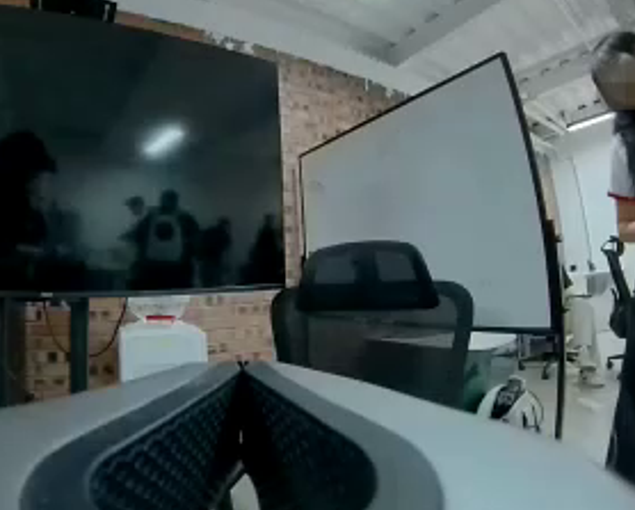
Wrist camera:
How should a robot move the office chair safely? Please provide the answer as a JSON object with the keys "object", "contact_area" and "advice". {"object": "office chair", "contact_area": "frame of the backrest", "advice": "Push or pull gently and steadily, and keep clear of nearby people and furniture."}
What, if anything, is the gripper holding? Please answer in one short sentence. The gripper does not appear to be holding anything.
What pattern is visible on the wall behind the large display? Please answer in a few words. A brick pattern.
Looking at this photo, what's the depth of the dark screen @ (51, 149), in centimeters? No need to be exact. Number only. 55
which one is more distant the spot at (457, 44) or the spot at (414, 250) spot at (457, 44)
